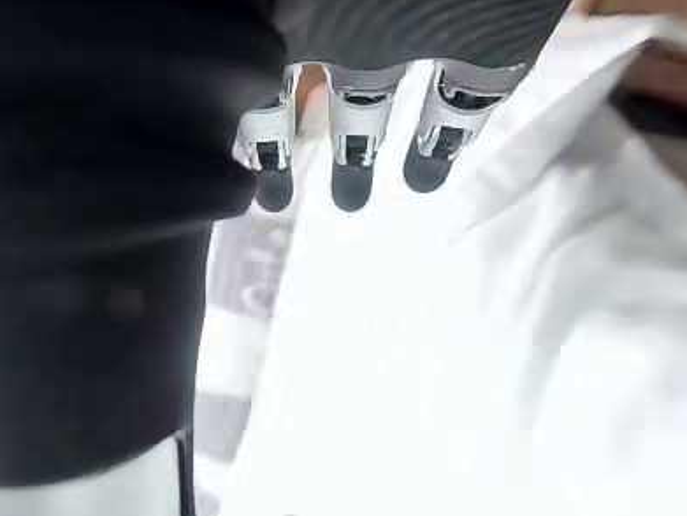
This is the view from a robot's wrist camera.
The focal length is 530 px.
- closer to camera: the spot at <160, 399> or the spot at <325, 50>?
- the spot at <160, 399>
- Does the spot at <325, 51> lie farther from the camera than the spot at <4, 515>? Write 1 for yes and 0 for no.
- 1
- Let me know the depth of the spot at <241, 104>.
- around 70 millimeters
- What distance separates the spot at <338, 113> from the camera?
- around 153 millimeters
